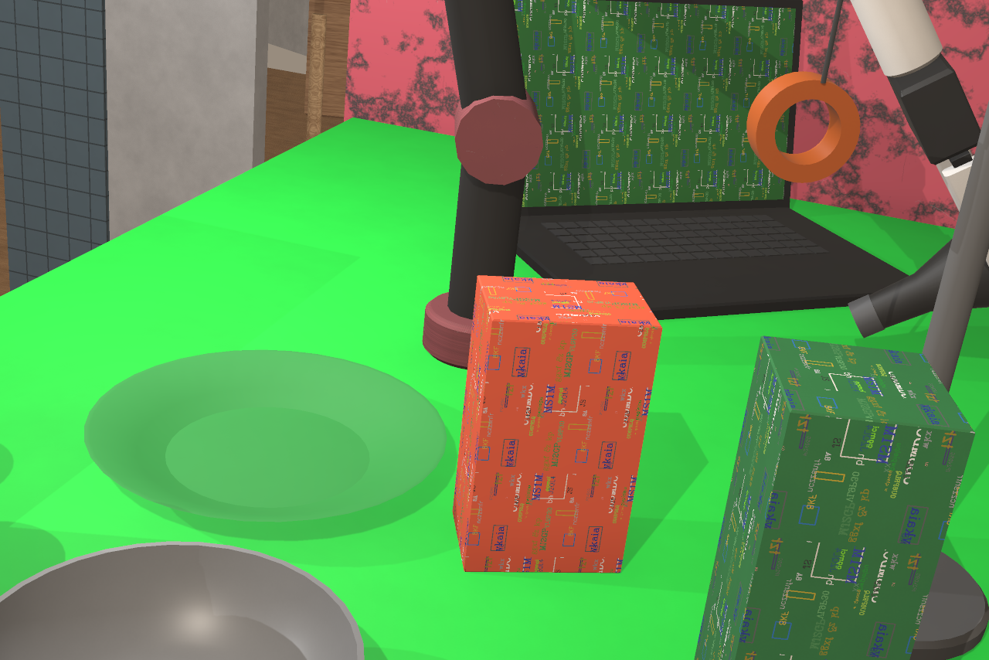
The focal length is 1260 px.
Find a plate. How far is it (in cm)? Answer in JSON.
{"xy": [265, 435], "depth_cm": 80.1}
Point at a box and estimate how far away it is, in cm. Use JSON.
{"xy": [552, 423], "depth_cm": 66.1}
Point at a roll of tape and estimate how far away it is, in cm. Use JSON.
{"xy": [827, 149], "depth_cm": 60.9}
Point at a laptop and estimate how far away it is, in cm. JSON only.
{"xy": [673, 159], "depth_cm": 129.3}
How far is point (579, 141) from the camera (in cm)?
124.7
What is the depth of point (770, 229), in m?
1.28
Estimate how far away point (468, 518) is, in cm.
68.3
